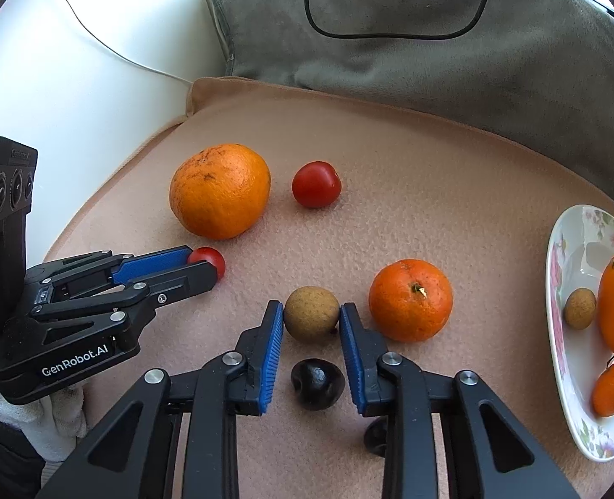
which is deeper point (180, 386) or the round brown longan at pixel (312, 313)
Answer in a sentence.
In terms of distance to the camera, between point (180, 386) and the round brown longan at pixel (312, 313) the larger belongs to the round brown longan at pixel (312, 313).
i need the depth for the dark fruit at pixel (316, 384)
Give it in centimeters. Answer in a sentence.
Relative to the camera, the dark fruit at pixel (316, 384) sits at a depth of 9.9 centimeters.
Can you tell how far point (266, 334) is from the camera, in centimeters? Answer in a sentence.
The depth of point (266, 334) is 9.4 centimeters.
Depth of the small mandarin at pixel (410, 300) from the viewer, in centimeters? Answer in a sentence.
From the lens, the small mandarin at pixel (410, 300) is about 10.1 centimeters away.
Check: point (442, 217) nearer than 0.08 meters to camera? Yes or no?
no
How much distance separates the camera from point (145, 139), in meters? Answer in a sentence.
In camera coordinates, point (145, 139) has a depth of 0.282 meters.
